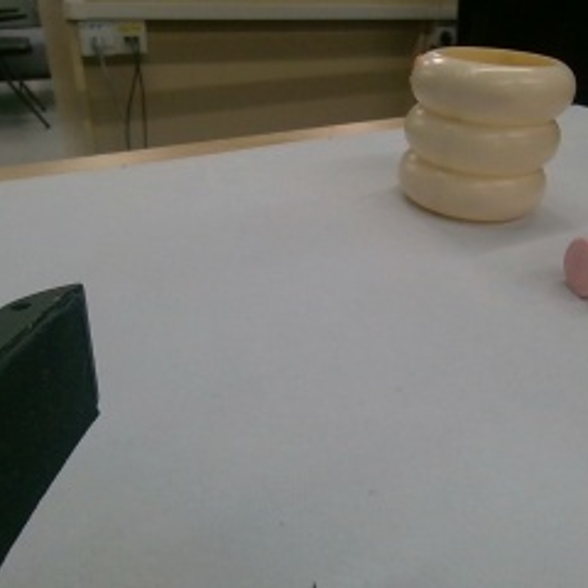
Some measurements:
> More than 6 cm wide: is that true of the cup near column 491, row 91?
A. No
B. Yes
B
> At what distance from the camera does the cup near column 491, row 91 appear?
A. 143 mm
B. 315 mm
B
